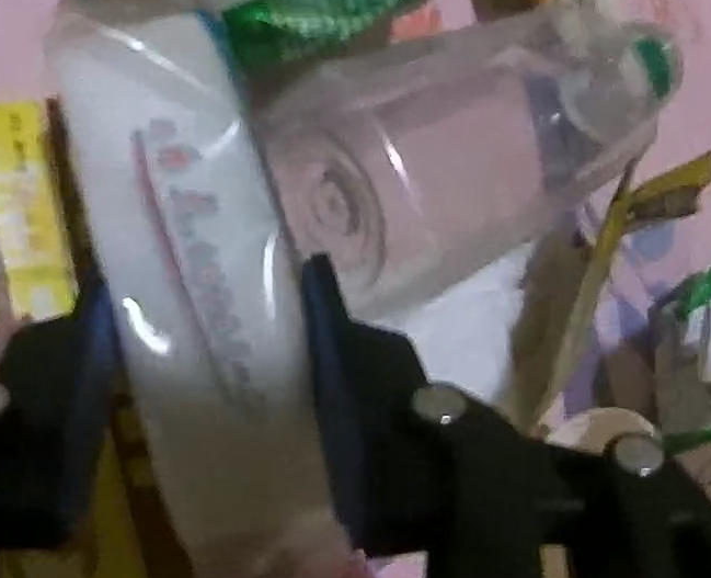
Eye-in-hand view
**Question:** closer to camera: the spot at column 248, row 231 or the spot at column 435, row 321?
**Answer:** The spot at column 248, row 231.

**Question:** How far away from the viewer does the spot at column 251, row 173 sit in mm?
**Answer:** 111 mm.

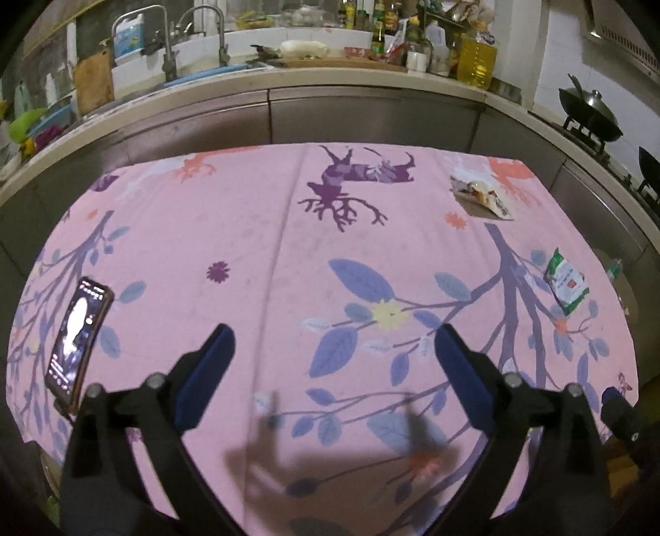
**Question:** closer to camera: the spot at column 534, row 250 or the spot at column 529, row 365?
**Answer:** The spot at column 529, row 365.

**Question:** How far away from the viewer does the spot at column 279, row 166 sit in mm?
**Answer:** 377 mm.

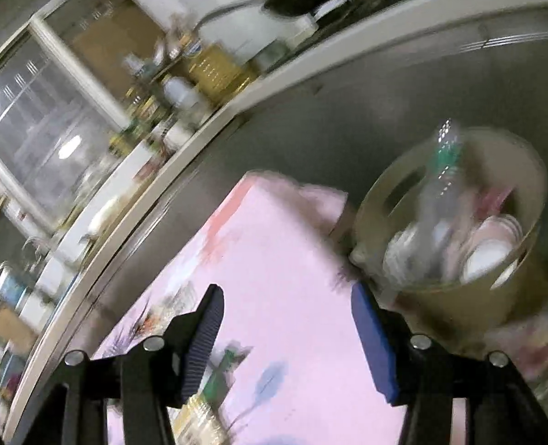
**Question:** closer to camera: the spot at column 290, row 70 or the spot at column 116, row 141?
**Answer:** The spot at column 290, row 70.

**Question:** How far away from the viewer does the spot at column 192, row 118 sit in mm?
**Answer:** 1014 mm.

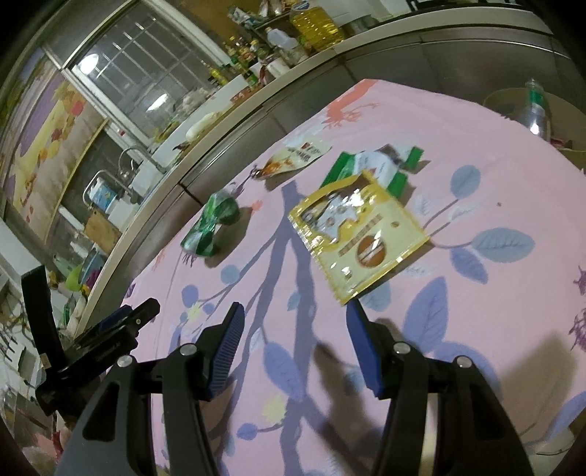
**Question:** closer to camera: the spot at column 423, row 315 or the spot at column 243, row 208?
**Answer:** The spot at column 423, row 315.

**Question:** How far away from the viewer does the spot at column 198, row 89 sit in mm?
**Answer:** 929 mm.

